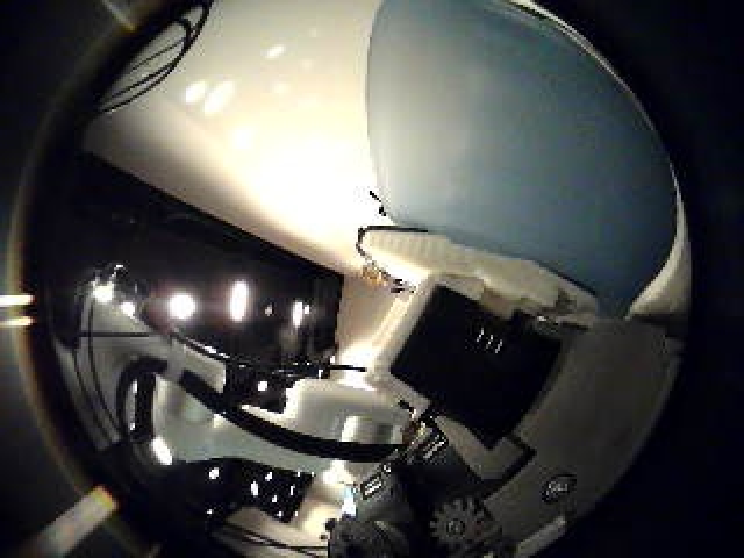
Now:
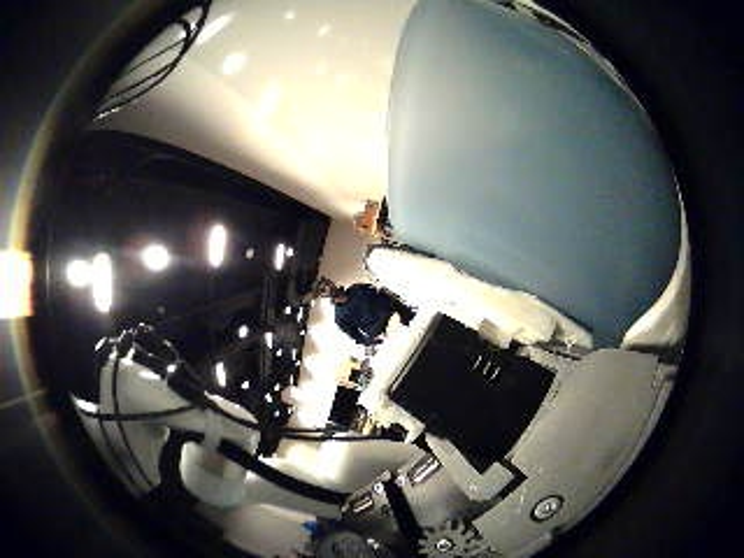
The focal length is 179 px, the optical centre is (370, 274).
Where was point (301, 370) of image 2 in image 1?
hidden
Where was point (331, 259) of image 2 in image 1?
[347, 315]
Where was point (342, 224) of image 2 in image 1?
[355, 279]
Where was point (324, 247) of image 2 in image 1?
[340, 304]
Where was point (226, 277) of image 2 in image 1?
[247, 333]
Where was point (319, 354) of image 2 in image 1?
hidden
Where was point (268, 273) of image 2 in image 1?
[287, 329]
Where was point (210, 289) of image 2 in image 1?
[231, 342]
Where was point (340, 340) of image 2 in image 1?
hidden
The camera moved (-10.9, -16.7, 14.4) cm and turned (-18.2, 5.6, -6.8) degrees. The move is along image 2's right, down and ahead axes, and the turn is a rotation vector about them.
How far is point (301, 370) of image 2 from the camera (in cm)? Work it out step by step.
In image 1: hidden, so can't triangulate
Depth ≈ 660.3 cm
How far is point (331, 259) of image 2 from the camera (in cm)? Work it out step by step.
In image 1: (347, 315)
Lens distortion: small
Without the rotation = (347, 315) rotated by (18.2, -5.6, 6.8) degrees = (328, 254)
Parallax in y = 254 - 259 = -5 px, too small to triangulate
Depth ≈ 533.8 cm
